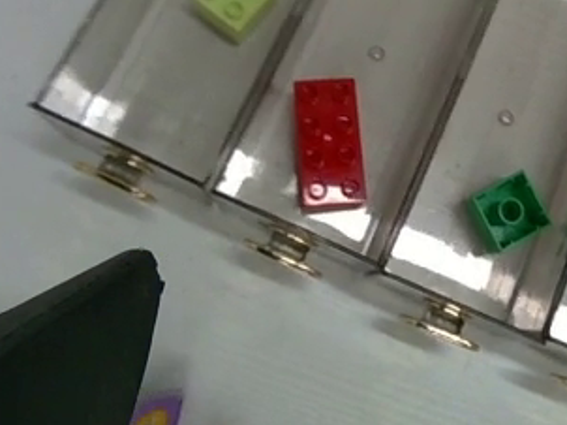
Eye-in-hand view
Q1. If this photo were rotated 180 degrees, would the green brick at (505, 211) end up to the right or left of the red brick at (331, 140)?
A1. left

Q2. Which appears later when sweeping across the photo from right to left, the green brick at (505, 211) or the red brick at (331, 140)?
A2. the red brick

